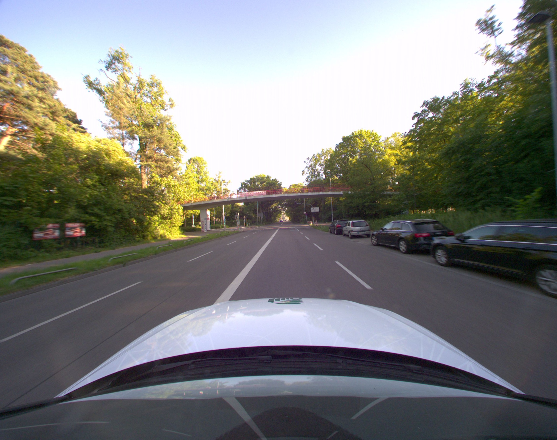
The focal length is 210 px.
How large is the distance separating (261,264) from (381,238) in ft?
24.5

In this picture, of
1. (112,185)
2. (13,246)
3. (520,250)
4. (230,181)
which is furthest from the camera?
(230,181)

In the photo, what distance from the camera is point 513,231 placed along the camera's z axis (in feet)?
15.8

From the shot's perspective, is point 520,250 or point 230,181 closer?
point 520,250

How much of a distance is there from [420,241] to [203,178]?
3088 inches

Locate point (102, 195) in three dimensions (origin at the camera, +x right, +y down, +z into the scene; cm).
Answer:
(-1241, -157, 1436)

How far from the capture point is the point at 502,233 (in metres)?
5.01

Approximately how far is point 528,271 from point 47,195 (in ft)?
74.2

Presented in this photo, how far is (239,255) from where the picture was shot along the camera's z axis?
30.3ft

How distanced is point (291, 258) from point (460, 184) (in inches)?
486

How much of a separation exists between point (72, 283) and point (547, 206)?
58.9ft

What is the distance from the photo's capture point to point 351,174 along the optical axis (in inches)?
1051

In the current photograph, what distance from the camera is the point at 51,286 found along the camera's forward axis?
6402 mm

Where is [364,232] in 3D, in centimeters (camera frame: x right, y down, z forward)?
(641, 102, 1625)

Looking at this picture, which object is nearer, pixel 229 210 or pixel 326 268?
pixel 326 268

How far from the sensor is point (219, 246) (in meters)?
14.1

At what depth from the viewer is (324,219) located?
67.6 metres

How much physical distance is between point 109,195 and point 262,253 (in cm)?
1275

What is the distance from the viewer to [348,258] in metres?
8.03

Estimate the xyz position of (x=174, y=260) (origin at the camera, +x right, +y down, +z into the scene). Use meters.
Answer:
(-4.94, 1.90, 9.54)

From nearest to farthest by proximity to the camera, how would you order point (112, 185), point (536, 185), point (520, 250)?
point (520, 250) → point (536, 185) → point (112, 185)

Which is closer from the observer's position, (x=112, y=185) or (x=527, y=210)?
(x=527, y=210)

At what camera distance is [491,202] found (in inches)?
457
